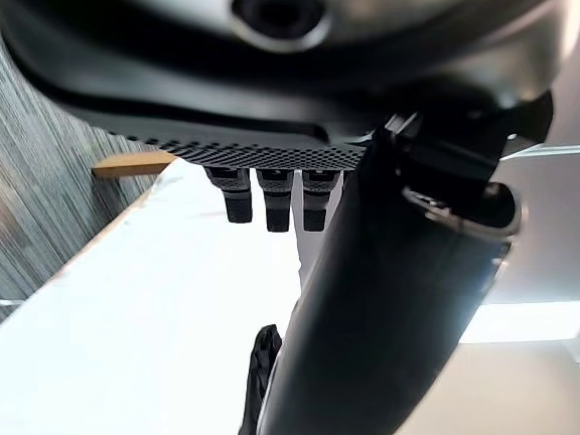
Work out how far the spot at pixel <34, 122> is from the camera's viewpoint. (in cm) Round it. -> 84 cm
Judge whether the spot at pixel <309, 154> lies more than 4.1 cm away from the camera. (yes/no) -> yes
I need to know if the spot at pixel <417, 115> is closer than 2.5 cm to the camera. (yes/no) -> no
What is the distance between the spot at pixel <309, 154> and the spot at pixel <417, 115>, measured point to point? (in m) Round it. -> 0.03 m
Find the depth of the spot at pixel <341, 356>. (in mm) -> 70 mm
